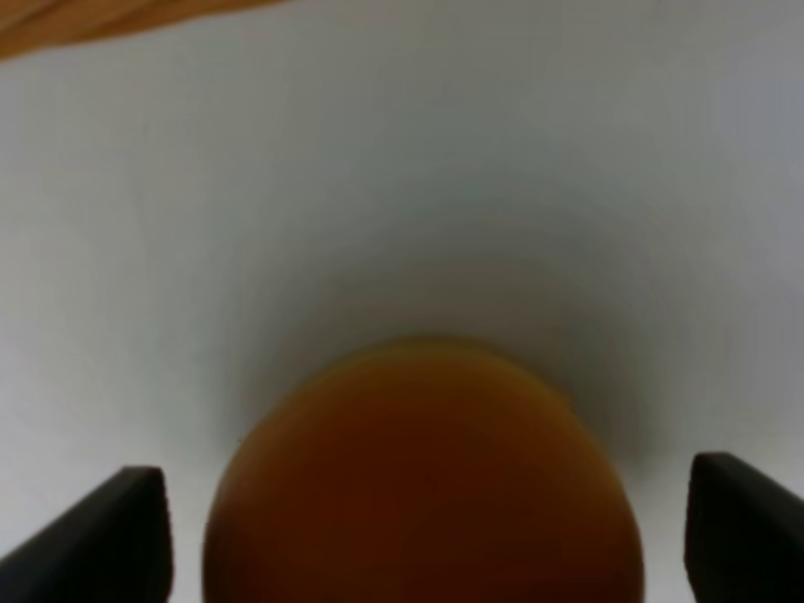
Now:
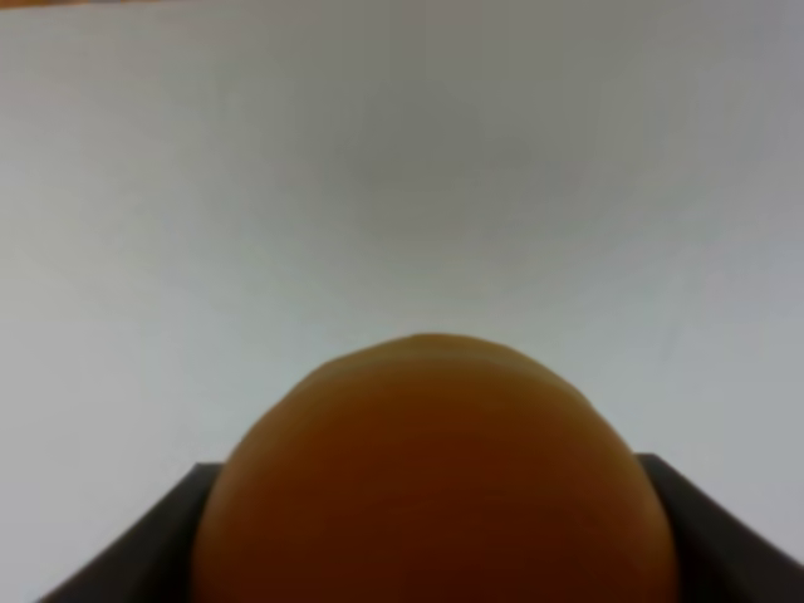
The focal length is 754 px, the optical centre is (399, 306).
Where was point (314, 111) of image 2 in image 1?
[288, 207]
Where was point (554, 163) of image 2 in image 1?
[615, 242]
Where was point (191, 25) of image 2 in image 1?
[120, 117]
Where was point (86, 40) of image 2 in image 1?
out of view
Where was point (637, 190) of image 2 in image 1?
[735, 266]
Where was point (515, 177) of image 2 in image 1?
[564, 265]
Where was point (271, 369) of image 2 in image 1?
hidden
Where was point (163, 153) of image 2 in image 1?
[103, 281]
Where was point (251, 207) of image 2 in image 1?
[221, 338]
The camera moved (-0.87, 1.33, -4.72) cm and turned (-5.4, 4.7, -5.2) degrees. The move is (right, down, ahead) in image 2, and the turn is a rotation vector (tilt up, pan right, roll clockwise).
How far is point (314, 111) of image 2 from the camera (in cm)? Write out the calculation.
Match in image 1: (288, 207)
Lens distortion: small
With the camera's turn undone = (288, 207) rotated by (5.4, -4.7, 5.2) degrees = (234, 119)
Disparity in x = 234 - 314 = -80 px
Pixels from centre = 234 - 399 = -165 px
Depth = (focal length * move right - pixels from centre * move ahead) / disparity = (754 * (-0.87) - (-165) * (-4.72)) / (-80) = (-655.98 - 778.8) / (-80) = -1434.78 / (-80) = 17.9 cm
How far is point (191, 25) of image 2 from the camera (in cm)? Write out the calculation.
Match in image 1: (120, 117)
Lens distortion: small
With the camera's turn undone = (120, 117) rotated by (5.4, -4.7, 5.2) degrees = (60, 2)
Disparity in x = 60 - 191 = -131 px
Pixels from centre = 60 - 399 = -339 px
Depth = (focal length * move right - pixels from centre * move ahead) / disparity = (754 * (-0.87) - (-339) * (-4.72)) / (-131) = (-655.98 - 1600.08) / (-131) = -2256.06 / (-131) = 17.2 cm
